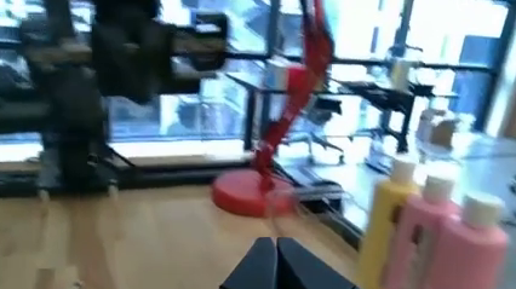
How far ahead of your fingertips is the white cap at column 483, row 206, counting only the way the gripper faces in centimetres?
Answer:
18.3
What about the yellow-orange bottle at column 395, row 189, within 20 centimetres of the jaw tips?
Answer:
no
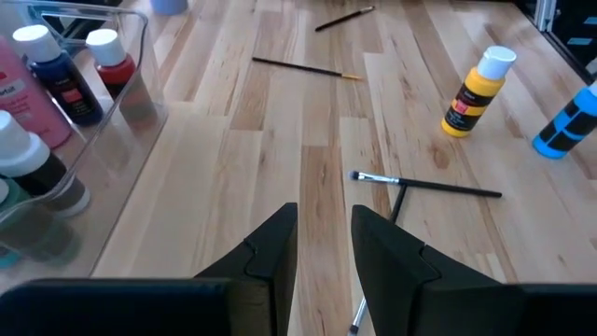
How far ahead of your fingertips is the white cap at column 496, row 62, counting only the way the gripper faces in centimetres?
Answer:
20.2
What about the small yellow bottle at column 483, row 82, within 69 centimetres of the jaw tips?
Answer:
yes
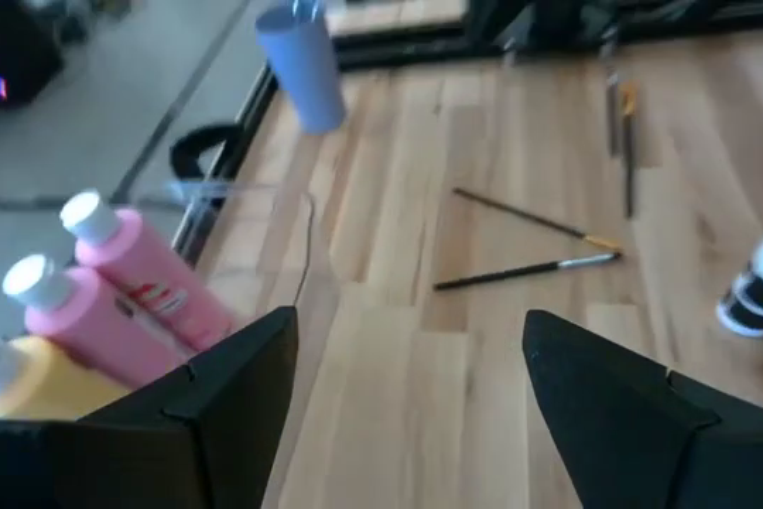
How far ahead of your fingertips is the small bottle at column 24, row 382, counting only the way the gripper faces in centimetres?
Answer:
10.9
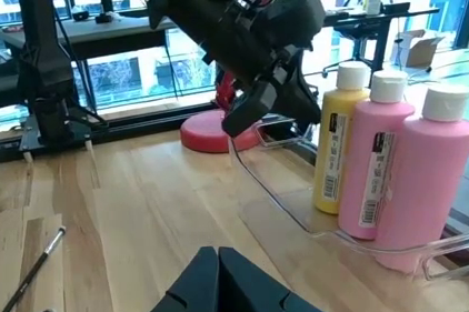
How far ahead of your fingertips is the white cap at column 448, row 96, counting only the way the gripper faces in centimetres?
Answer:
16.9
